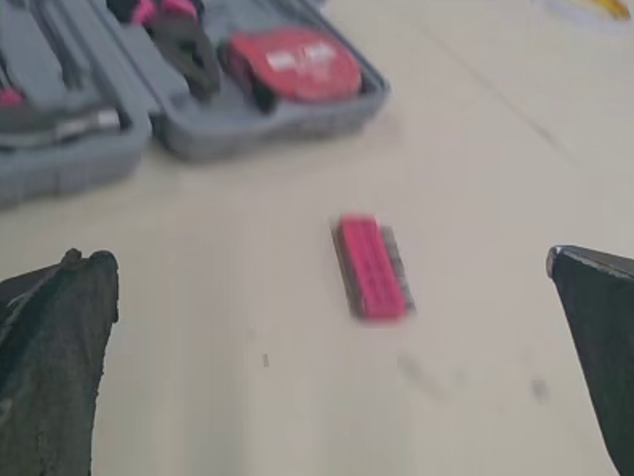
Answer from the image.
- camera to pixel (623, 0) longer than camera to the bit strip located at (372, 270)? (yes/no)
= yes
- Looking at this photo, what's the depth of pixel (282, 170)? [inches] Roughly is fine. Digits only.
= 11
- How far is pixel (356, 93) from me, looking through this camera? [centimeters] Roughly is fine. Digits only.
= 31
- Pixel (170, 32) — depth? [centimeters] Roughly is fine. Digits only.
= 29
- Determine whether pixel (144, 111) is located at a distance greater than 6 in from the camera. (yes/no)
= yes
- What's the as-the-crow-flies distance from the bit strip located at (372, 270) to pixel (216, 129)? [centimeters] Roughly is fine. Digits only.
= 9
